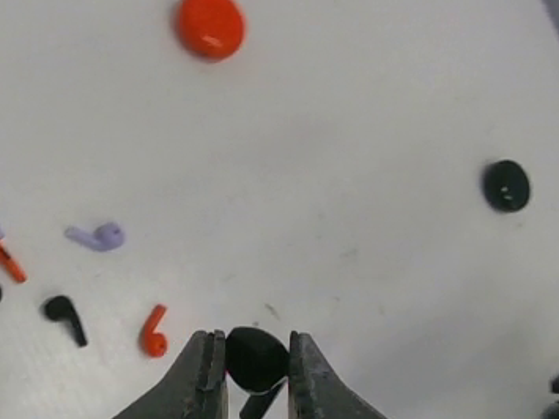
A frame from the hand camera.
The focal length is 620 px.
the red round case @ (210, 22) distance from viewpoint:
429 mm
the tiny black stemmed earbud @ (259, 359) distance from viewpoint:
140 mm
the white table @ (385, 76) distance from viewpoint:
536 mm
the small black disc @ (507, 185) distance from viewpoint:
566 mm
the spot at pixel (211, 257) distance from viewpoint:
406 mm
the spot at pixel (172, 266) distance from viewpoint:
389 mm
